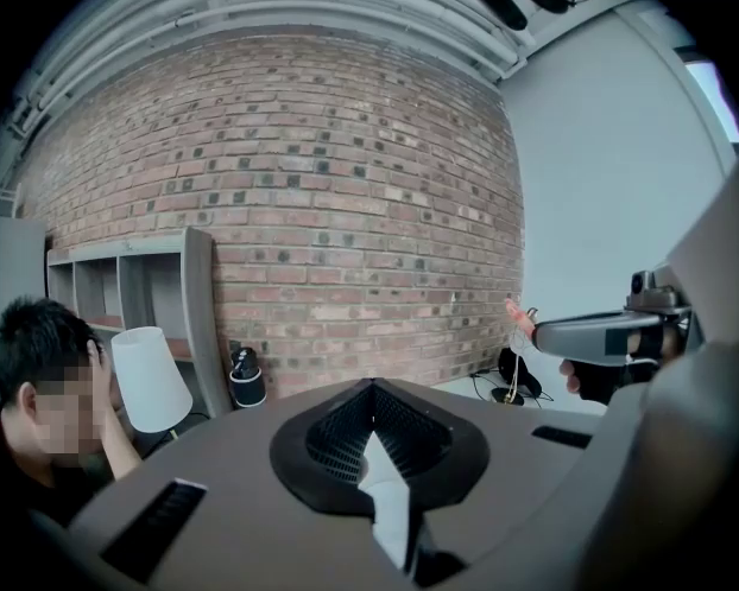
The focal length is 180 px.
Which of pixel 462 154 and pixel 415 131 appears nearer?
pixel 415 131

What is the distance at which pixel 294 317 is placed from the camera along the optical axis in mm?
520

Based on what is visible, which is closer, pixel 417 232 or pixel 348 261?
pixel 348 261

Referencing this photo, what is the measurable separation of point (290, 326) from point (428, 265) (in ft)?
1.669

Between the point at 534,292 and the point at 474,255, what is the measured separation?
0.472 meters

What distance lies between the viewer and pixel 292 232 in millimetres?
483

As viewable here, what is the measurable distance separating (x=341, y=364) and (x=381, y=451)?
29.5 centimetres

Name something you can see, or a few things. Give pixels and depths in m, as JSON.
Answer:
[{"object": "shrimp", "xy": [515, 311], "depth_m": 0.131}]

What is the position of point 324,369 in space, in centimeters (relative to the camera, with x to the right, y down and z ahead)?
(-15.0, 25.1, 57.1)

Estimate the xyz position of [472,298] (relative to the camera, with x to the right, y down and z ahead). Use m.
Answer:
(0.441, 0.013, 0.708)

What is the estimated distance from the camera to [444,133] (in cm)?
56.8

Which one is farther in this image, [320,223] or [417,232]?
[417,232]

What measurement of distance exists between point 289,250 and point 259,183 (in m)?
0.230

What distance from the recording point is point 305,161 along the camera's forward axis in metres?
0.457

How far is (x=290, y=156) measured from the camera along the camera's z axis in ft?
1.445

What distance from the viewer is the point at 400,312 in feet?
2.028

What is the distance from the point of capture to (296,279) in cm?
50.6

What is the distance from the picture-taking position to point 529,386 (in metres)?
0.582
